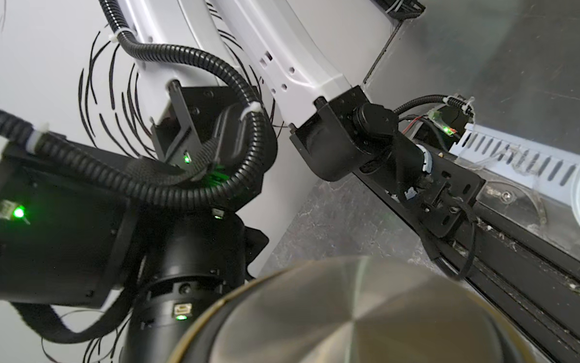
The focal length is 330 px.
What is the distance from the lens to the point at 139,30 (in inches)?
9.78

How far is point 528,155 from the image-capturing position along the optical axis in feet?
0.848

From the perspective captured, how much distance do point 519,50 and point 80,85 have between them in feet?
2.067

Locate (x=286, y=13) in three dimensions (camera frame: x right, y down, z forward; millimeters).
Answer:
(-1, -147, 303)

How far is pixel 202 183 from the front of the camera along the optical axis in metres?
0.194

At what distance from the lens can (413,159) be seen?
343 millimetres

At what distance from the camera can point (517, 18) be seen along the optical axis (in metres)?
0.339

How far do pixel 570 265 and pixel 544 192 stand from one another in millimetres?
61

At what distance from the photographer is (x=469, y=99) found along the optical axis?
0.353m

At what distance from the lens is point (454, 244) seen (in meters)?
0.300

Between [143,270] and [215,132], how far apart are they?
0.081 m

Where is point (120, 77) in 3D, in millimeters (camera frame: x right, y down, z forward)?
(-262, -159, 583)

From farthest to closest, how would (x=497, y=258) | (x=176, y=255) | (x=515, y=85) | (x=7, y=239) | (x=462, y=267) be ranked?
(x=515, y=85), (x=462, y=267), (x=497, y=258), (x=176, y=255), (x=7, y=239)

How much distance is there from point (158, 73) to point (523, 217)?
0.299m

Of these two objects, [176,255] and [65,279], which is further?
[176,255]

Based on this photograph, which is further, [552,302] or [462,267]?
[462,267]

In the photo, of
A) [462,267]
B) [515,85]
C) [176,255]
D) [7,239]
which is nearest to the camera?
[7,239]

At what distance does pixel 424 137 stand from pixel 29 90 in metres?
0.586

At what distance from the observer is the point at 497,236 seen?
0.845 feet

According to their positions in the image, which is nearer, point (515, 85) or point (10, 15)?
point (515, 85)

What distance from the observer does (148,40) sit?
0.801ft

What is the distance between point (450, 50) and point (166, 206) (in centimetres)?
43.0

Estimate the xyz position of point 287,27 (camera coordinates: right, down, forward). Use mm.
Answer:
(0, -132, 300)
